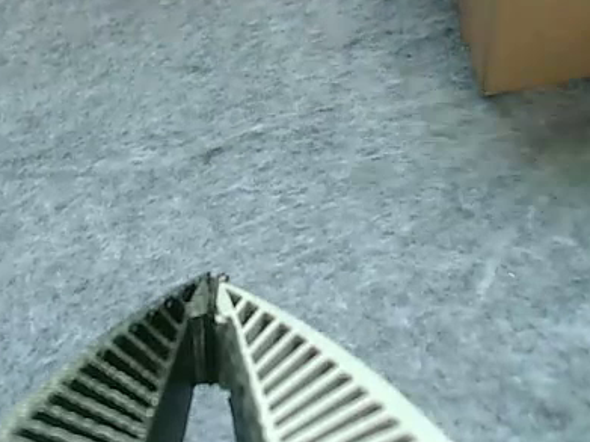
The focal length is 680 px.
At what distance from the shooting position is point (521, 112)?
0.639ft

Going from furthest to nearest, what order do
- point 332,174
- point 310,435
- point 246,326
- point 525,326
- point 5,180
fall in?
point 5,180, point 332,174, point 525,326, point 246,326, point 310,435

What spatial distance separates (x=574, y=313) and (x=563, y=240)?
0.019m

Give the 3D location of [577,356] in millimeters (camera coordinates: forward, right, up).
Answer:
(165, 65, -31)

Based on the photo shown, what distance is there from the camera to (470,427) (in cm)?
16.3

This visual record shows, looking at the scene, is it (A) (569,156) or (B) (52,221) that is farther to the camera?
(B) (52,221)

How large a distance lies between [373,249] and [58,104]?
0.125 metres

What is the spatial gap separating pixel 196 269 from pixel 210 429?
0.044 metres

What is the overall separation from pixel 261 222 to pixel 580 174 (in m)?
0.086

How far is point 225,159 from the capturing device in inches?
8.24

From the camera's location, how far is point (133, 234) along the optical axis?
20.5 cm

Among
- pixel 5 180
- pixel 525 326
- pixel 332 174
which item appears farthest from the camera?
pixel 5 180

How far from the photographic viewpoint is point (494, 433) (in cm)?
16.1

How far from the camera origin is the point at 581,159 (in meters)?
0.185

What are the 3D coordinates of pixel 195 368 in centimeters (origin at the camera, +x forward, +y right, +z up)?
(11.9, -1.7, -2.6)

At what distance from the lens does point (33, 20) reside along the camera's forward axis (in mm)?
256

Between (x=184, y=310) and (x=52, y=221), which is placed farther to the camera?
(x=52, y=221)

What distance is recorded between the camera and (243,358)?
10.5 cm

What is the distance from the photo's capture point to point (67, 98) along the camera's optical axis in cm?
23.5

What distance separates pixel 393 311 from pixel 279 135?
6.6 cm

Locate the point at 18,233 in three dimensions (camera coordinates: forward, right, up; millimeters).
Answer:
(215, -89, -4)

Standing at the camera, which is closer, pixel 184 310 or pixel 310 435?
pixel 310 435

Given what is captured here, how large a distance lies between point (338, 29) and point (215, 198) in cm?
7.0
